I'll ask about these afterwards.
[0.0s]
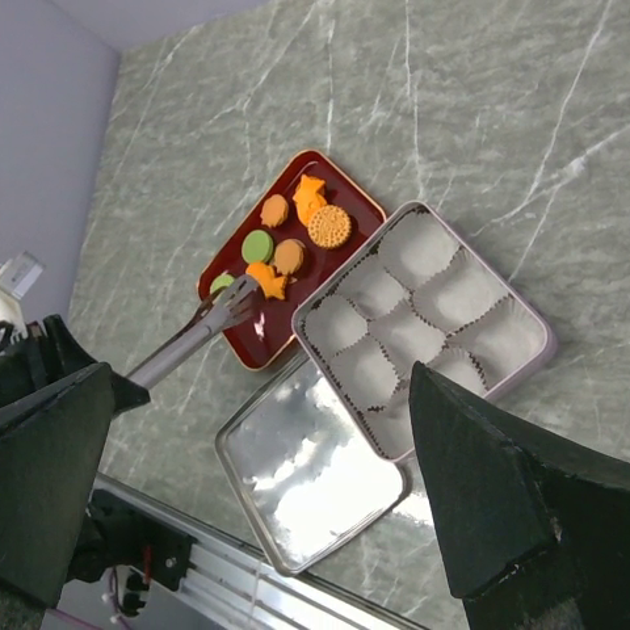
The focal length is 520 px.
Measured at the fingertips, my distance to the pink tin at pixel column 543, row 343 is 369 millimetres.
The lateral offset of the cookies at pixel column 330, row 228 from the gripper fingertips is 62 millimetres to the right.
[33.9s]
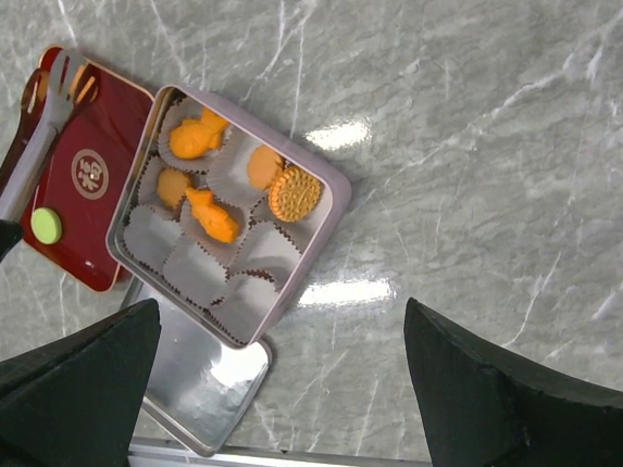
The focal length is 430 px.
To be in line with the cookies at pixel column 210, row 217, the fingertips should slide 74 millimetres to the left.
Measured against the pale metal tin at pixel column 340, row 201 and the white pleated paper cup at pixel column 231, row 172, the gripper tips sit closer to the pale metal tin.
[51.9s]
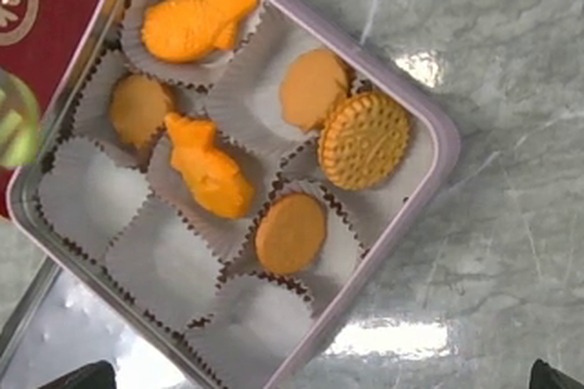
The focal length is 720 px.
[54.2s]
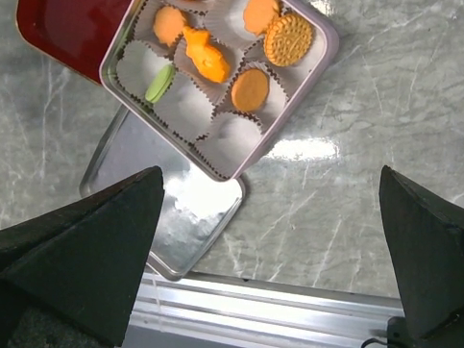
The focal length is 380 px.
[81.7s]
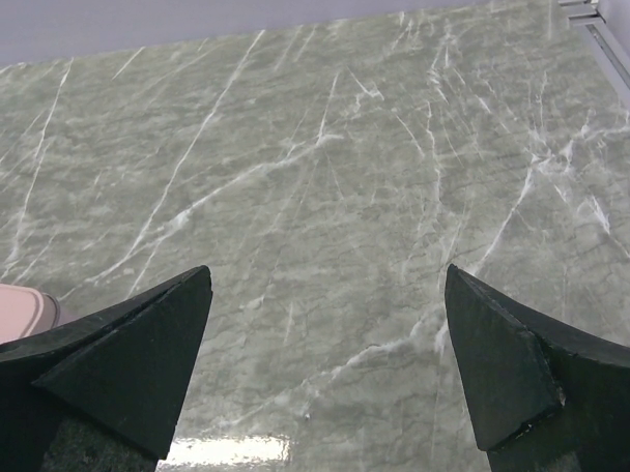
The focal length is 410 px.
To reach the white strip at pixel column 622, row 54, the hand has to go right.
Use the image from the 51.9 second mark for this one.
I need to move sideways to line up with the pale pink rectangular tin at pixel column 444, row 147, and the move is 50 millimetres to the right.
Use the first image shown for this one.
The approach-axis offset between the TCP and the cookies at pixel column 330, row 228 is 356 millimetres.
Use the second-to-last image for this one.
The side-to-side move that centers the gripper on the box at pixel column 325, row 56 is 41 millimetres to the right.
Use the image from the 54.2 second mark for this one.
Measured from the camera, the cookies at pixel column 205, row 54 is 369 millimetres away.
